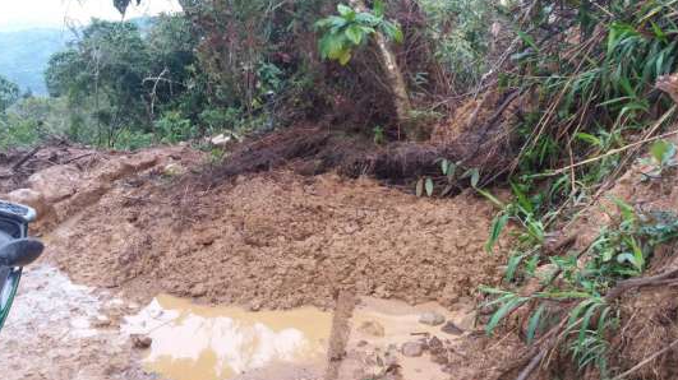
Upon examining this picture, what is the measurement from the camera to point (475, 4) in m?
6.31

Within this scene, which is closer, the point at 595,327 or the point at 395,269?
the point at 595,327

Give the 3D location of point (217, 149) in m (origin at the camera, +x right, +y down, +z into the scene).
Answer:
(-1.23, -0.41, 6.75)

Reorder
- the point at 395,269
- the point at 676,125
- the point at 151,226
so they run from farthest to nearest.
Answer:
the point at 151,226 > the point at 395,269 > the point at 676,125

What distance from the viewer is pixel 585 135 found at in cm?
376

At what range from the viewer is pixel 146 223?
5.27 m

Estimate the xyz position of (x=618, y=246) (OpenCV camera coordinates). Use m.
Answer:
(1.20, 0.24, 2.93)

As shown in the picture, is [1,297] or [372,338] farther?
[372,338]

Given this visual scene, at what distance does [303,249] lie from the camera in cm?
449

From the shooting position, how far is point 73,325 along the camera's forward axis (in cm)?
396

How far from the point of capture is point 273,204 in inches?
194

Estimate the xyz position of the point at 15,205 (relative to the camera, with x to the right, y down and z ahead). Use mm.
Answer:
(-1505, 75, 3082)

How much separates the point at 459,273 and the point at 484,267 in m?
0.15

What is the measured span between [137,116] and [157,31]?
1.54m

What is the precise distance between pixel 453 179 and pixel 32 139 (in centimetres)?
671

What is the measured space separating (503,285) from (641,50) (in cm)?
156

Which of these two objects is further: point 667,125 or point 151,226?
point 151,226

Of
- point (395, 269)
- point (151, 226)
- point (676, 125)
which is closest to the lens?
point (676, 125)

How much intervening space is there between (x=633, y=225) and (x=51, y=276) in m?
3.78

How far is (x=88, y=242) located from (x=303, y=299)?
199 cm

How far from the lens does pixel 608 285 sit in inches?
112

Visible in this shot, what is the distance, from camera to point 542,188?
176 inches

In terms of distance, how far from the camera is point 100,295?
4389 mm
